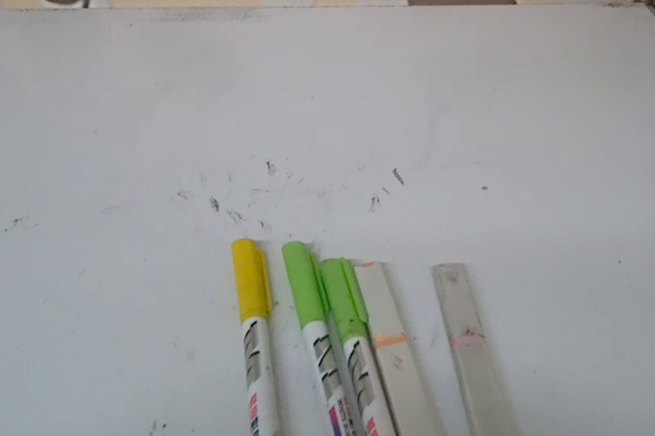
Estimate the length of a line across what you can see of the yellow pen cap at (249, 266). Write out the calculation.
True size ≈ 3.5 cm
Opposite edges: (246, 239), (257, 316)
Size in pixels = √((257 - 246)² + (316 - 239)²) = 78 px
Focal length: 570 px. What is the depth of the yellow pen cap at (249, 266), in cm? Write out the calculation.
Depth = focal length · true size / size in pixels = 570 · 3.5 / 78 = 25.6 cm
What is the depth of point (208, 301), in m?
0.250
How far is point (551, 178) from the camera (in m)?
0.311
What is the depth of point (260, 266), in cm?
25.6
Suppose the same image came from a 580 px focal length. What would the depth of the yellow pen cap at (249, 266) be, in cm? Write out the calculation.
Depth = focal length · true size / size in pixels = 580 · 3.5 / 78 = 26.0 cm
